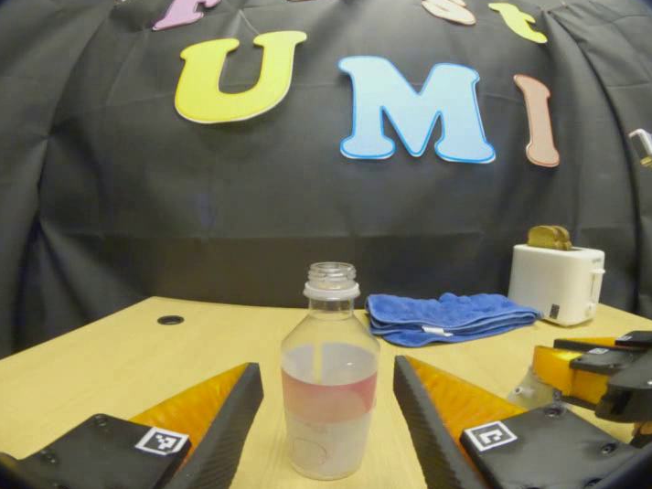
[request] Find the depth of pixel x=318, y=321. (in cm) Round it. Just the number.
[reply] 17
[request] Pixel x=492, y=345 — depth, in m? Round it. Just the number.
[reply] 0.44
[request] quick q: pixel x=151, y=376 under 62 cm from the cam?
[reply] yep
